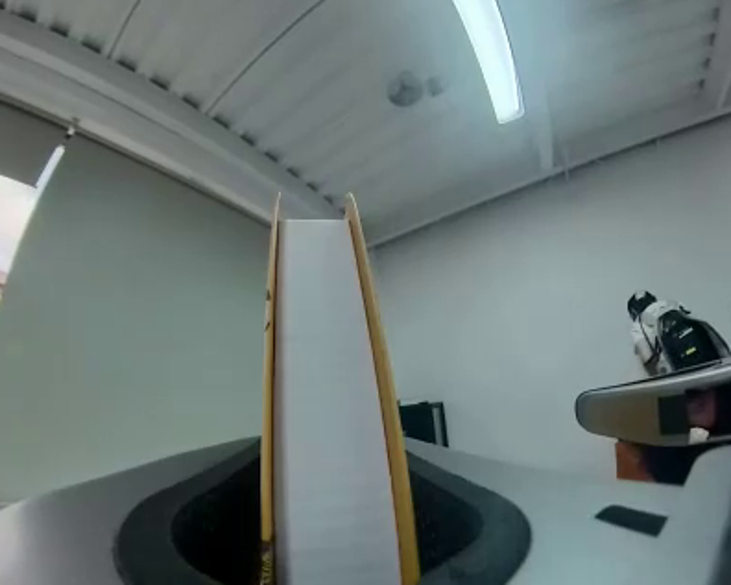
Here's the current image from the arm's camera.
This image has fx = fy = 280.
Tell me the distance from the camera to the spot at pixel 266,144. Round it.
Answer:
6 ft
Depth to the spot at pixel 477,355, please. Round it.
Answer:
8 ft
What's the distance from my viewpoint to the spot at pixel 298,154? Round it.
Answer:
7 ft
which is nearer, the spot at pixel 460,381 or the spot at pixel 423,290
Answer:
The spot at pixel 460,381
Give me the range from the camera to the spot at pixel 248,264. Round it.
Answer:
6 ft
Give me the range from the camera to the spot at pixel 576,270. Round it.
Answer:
7 ft
